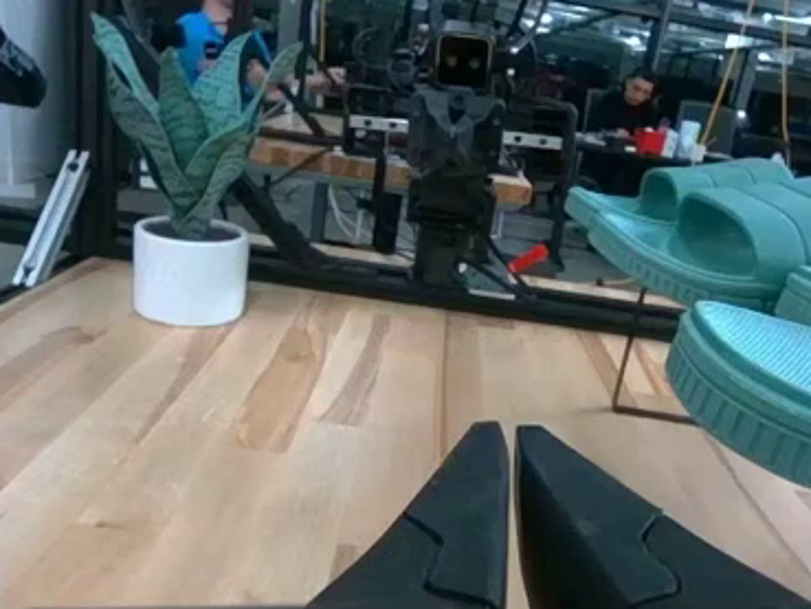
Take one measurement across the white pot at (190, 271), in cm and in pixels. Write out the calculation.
True size: about 9.0 cm
Edge pixels: (135, 267), (244, 278)
Size in the image = sqrt((244 - 135)^2 + (278 - 267)^2) = 110 px
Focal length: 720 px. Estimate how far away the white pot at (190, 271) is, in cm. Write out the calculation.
Distance from the camera = focal length * true size / size in the image = 720 * 9.0 / 110 = 58.9 cm
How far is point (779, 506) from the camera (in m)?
0.487
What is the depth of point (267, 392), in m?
0.523
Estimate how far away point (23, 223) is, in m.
0.756
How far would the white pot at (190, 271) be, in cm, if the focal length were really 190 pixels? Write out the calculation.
Distance from the camera = focal length * true size / size in the image = 190 * 9.0 / 110 = 15.5 cm
